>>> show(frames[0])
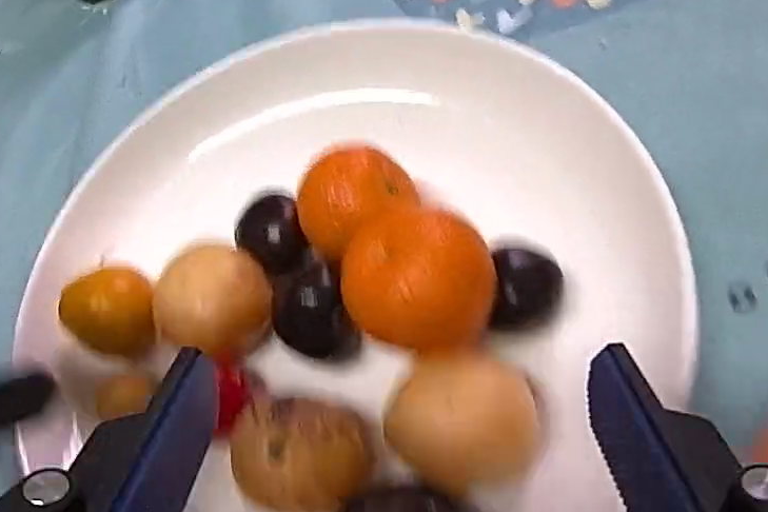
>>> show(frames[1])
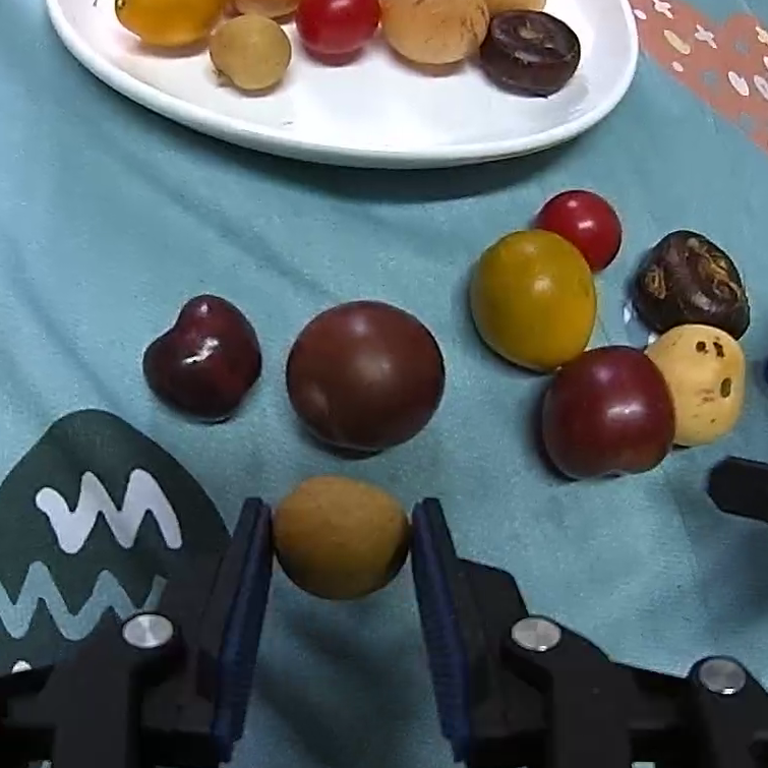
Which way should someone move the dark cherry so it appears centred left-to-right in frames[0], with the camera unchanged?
left
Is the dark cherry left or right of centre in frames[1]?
left
